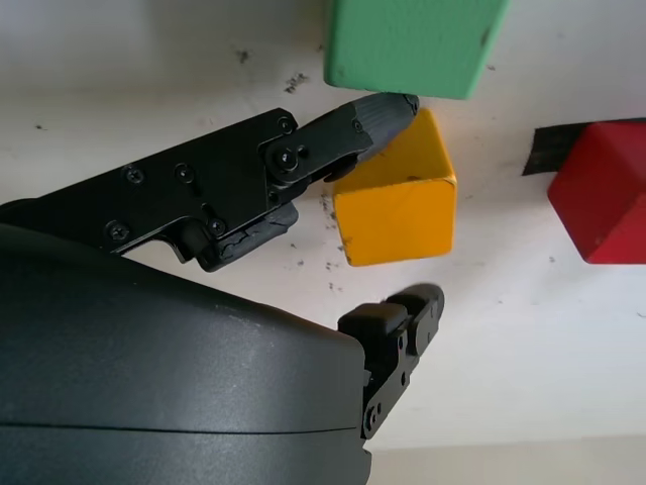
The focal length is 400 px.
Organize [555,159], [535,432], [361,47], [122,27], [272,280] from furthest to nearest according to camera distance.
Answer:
1. [535,432]
2. [272,280]
3. [555,159]
4. [122,27]
5. [361,47]

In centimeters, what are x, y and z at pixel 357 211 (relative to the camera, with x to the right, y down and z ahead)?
(1.0, -1.2, 15.1)

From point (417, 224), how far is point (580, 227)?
0.294 ft

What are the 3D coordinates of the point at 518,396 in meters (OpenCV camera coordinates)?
(0.216, 0.177, 0.456)

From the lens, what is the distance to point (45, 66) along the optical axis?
15.4cm

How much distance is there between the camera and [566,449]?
614 millimetres

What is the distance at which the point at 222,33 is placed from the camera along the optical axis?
0.147m

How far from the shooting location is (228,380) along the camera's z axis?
0.064 meters

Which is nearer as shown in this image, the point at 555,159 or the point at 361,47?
the point at 361,47

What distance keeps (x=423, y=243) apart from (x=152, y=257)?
0.158m

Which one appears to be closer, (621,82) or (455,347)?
(621,82)

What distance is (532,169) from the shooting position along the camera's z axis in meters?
0.202

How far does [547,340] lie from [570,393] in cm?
14.7

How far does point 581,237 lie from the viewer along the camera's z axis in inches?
7.29

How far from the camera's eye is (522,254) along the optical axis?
256mm

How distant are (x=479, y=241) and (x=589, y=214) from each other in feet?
0.237

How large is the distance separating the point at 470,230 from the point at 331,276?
0.310 ft

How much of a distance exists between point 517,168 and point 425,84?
0.366 feet

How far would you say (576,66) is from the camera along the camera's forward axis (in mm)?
161

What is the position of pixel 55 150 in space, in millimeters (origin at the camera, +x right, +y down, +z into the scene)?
(-129, -44, 183)

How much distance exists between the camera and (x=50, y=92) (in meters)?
0.162

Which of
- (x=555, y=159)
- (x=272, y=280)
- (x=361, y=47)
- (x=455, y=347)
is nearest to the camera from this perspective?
(x=361, y=47)

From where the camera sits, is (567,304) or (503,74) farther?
(567,304)
